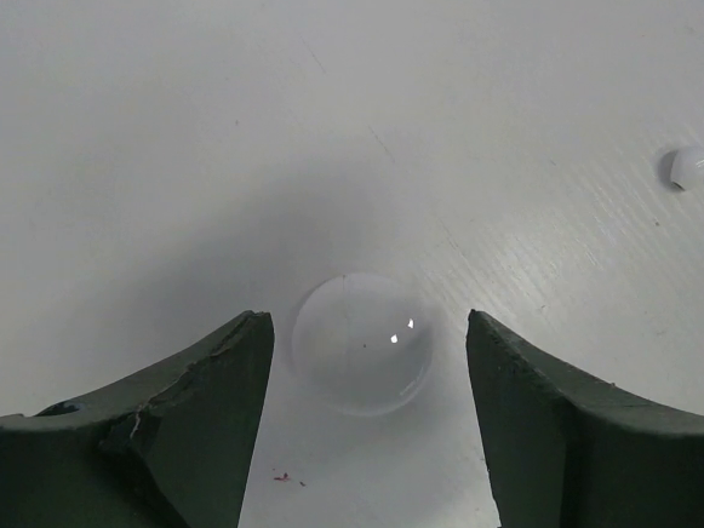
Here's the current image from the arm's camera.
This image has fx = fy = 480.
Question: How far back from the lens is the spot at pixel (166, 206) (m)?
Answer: approximately 0.180 m

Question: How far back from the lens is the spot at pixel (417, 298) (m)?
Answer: approximately 0.176 m

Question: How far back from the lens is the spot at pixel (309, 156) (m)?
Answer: approximately 0.181 m

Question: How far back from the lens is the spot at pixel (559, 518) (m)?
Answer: approximately 0.074 m

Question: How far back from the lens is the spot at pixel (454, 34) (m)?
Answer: approximately 0.183 m

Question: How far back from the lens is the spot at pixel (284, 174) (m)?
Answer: approximately 0.180 m

